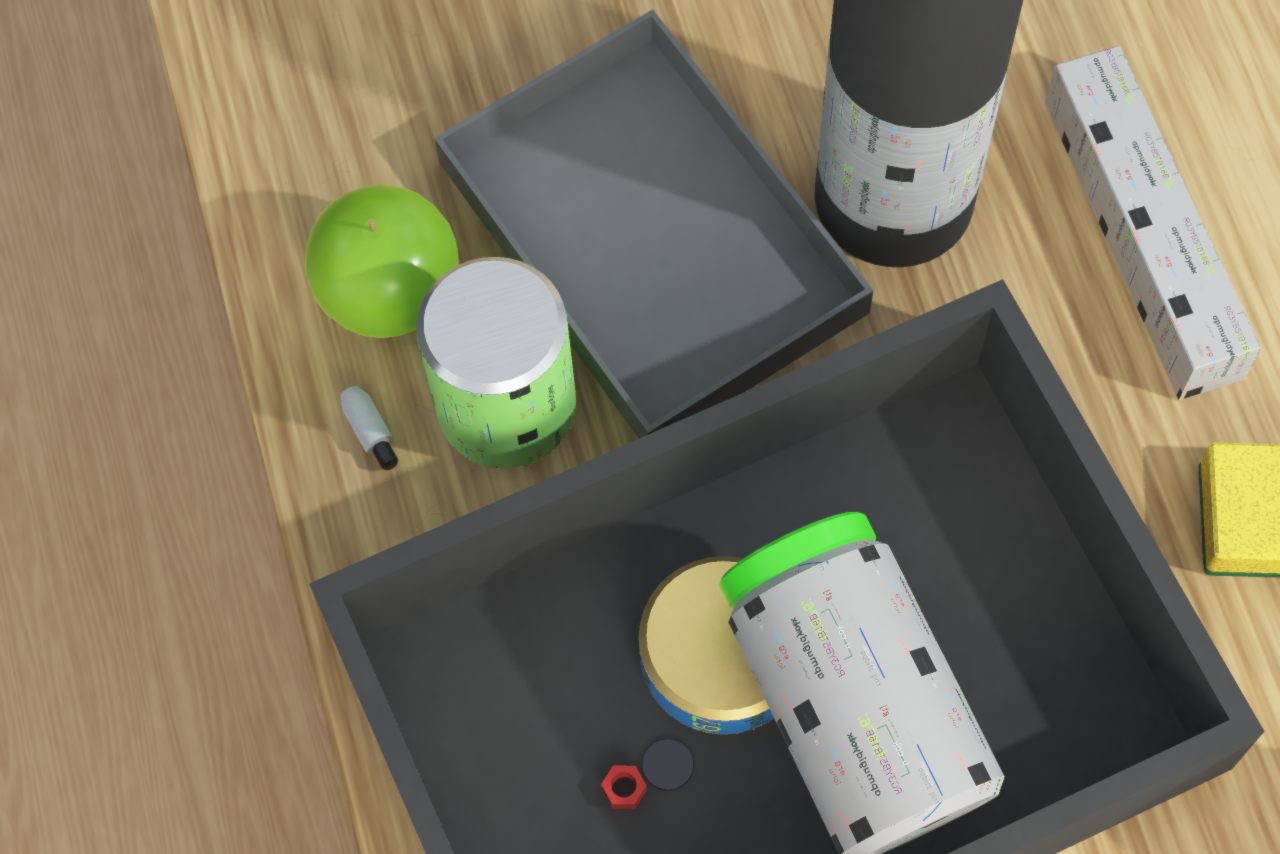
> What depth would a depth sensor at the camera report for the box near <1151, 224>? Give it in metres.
It's about 1.26 metres away.
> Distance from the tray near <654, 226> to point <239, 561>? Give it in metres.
Roughly 0.76 metres.
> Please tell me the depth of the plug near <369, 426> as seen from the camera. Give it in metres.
1.26 metres.
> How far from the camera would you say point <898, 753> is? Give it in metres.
1.09 metres or so.
